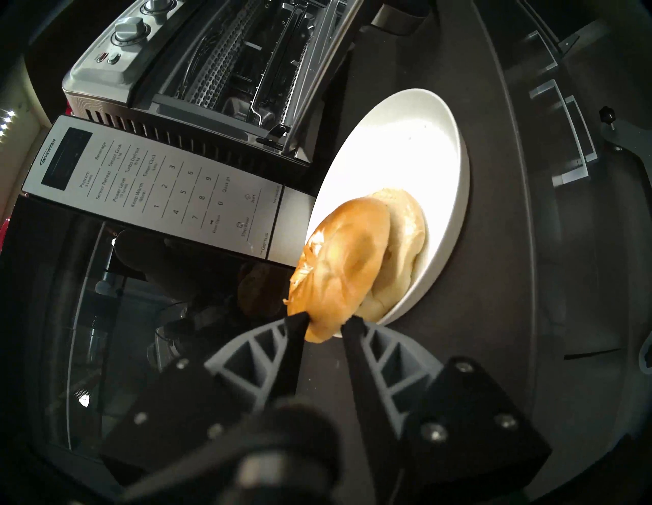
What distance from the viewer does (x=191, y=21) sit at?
265mm

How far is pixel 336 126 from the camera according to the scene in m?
0.341

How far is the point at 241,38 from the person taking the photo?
1.445 feet

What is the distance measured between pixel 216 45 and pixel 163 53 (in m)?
0.126

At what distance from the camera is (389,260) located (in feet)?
0.443

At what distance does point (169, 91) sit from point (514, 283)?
357 mm

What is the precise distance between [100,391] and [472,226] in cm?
284.9

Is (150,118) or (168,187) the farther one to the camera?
(150,118)

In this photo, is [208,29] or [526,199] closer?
[526,199]

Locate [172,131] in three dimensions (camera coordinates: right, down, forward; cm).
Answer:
(-17.4, -13.8, 26.0)

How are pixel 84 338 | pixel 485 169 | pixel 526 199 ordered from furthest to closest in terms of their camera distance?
pixel 84 338, pixel 485 169, pixel 526 199

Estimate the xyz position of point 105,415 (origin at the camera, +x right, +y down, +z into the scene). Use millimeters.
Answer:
(-1886, 1416, 1639)

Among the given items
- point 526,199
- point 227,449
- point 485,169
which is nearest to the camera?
point 227,449

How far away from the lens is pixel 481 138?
120 mm

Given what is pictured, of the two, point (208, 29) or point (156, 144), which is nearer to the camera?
point (156, 144)

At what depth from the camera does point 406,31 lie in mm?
155

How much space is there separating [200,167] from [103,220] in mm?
100

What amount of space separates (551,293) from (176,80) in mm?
384

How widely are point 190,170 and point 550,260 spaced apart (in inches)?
10.72

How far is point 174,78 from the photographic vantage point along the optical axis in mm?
252

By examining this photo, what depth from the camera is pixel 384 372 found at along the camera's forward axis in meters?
0.079

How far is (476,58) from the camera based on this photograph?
0.431 ft

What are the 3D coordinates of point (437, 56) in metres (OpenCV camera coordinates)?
(0.088, -0.151, 0.167)
